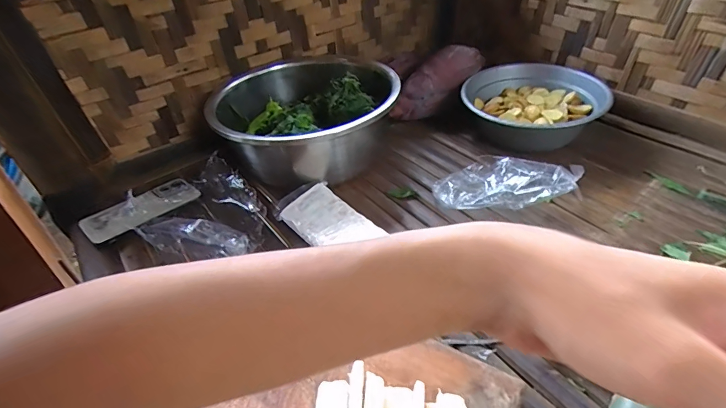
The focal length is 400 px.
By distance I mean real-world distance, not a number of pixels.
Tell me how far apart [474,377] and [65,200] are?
66.3 cm

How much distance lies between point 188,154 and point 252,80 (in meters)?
0.179

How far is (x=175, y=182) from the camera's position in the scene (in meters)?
0.656

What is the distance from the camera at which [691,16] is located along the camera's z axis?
612 millimetres

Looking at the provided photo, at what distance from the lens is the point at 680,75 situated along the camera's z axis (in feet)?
2.132

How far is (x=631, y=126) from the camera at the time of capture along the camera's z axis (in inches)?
28.34

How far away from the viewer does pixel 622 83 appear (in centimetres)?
71.6

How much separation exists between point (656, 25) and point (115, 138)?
2.958ft

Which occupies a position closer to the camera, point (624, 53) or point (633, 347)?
point (633, 347)

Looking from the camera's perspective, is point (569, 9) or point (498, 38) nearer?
point (569, 9)

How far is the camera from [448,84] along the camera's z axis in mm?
743

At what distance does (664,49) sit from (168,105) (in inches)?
32.57

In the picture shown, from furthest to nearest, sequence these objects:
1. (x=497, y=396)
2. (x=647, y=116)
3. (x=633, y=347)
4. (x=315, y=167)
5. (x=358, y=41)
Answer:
(x=358, y=41)
(x=647, y=116)
(x=315, y=167)
(x=497, y=396)
(x=633, y=347)

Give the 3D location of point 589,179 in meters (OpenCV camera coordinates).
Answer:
(0.348, -0.038, 0.612)

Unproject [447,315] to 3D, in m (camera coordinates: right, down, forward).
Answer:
(0.037, 0.049, 0.174)

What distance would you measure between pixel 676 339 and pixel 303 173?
21.21 inches

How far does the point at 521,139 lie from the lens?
713mm

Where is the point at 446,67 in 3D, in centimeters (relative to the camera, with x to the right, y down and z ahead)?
(15.5, -25.5, 74.5)

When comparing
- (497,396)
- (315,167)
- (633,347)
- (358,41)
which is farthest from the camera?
(358,41)

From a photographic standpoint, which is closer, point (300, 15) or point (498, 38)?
point (300, 15)

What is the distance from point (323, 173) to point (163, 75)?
31.7 cm

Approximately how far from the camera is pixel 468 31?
2.968 ft

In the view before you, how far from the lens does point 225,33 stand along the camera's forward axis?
680mm
